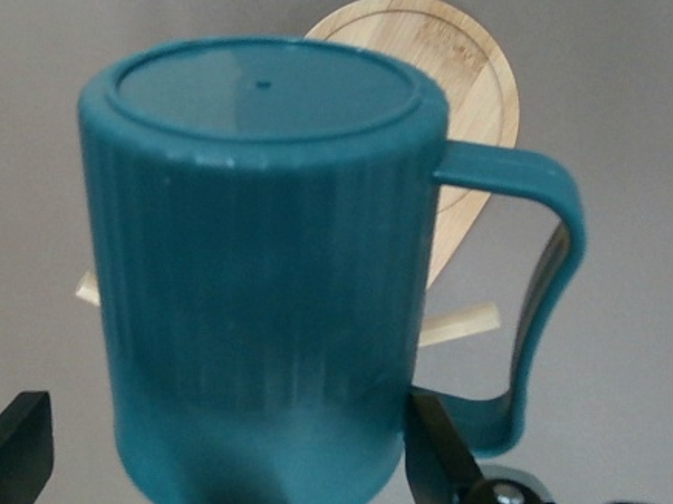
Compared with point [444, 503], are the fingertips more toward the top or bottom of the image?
The fingertips are closer to the top edge than point [444, 503].

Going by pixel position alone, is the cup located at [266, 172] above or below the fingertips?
In the picture, the cup located at [266, 172] is above the fingertips.

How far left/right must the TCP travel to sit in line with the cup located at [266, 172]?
About 1.1 cm right.

